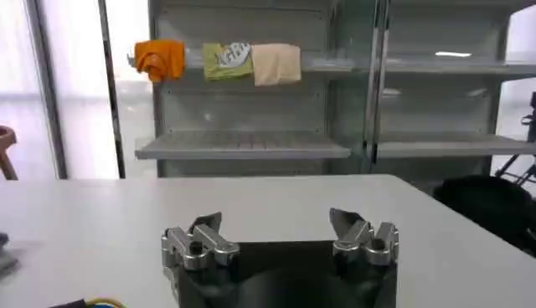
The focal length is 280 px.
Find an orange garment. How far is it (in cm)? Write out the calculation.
Pixel: (161, 59)
Endpoints: (133, 60), (184, 60)
Apparent size = 184 - 133 = 51 px
Physical size ≈ 19.4 cm
Depth = focal length · physical size / apparent size = 280 · 19.4 / 51 = 106.5 cm
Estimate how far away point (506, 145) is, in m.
1.35
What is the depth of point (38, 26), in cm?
155.2
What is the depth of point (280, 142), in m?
1.29
